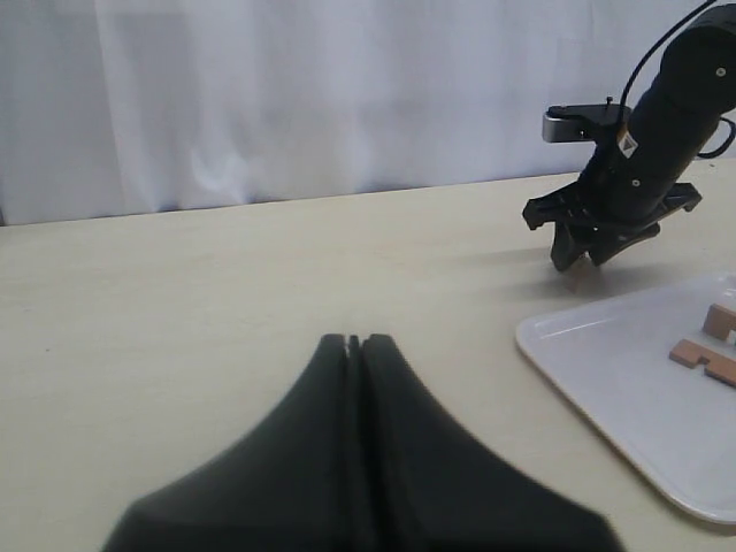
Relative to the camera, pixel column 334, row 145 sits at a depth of 68.9 cm.
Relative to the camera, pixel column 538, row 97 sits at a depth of 70.2 cm.
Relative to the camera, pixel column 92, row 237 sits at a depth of 63.5 cm.
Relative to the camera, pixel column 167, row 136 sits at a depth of 64.6 cm.
